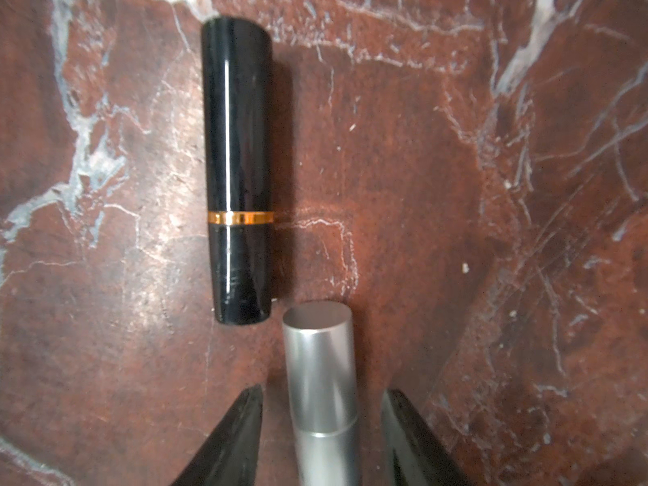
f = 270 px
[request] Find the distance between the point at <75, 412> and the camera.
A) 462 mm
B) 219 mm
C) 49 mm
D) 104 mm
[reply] D
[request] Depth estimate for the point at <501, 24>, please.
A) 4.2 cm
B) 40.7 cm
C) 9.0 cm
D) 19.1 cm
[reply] C
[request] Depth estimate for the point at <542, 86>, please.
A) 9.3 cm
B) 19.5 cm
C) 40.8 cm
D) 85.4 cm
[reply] A
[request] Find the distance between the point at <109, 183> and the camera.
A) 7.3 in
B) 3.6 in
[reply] B
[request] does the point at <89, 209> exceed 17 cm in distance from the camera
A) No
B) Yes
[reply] A
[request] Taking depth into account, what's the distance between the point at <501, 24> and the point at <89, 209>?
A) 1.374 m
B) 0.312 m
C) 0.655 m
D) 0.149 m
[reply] D
